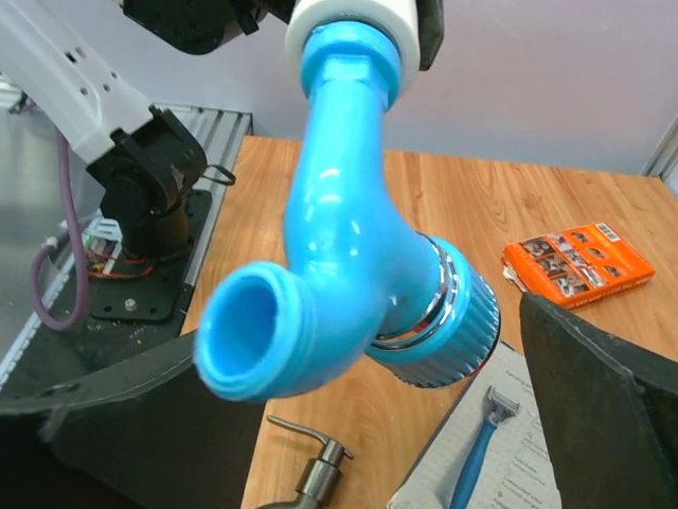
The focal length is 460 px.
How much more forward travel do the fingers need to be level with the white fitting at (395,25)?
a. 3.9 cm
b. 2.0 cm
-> a
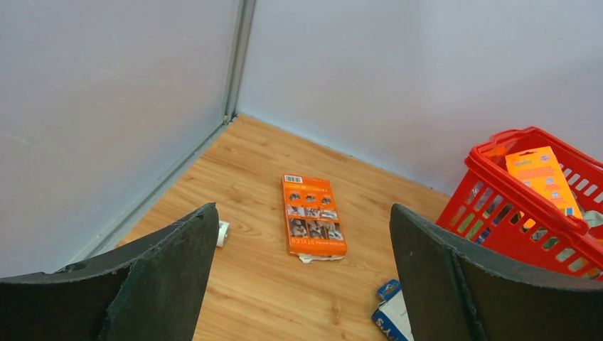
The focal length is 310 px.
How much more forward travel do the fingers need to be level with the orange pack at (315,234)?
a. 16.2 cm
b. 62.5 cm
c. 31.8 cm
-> a
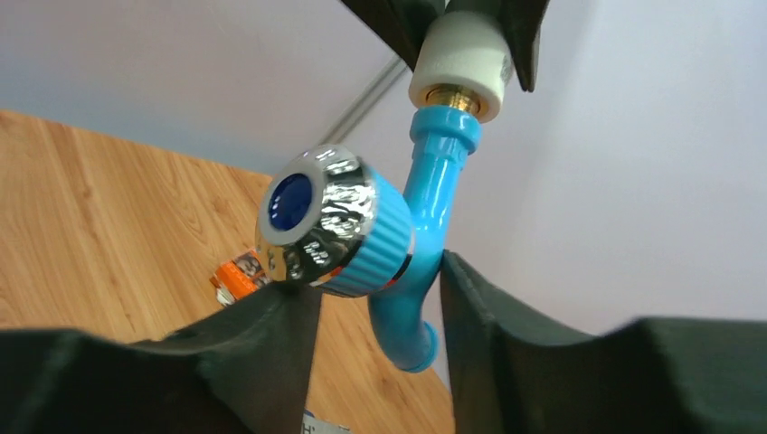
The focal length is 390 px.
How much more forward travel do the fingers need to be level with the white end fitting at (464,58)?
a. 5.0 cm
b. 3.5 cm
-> a
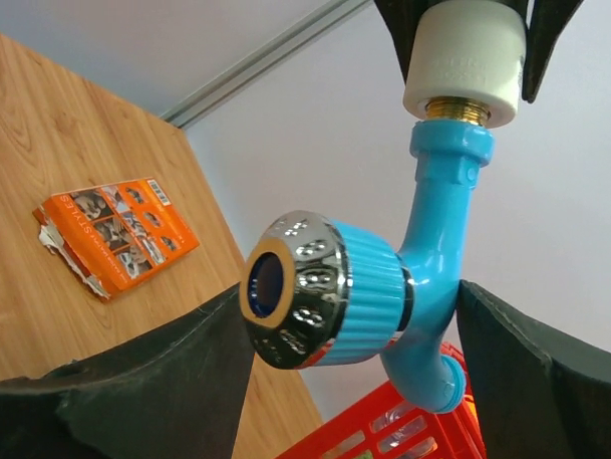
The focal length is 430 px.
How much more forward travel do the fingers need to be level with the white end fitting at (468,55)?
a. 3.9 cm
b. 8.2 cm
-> a
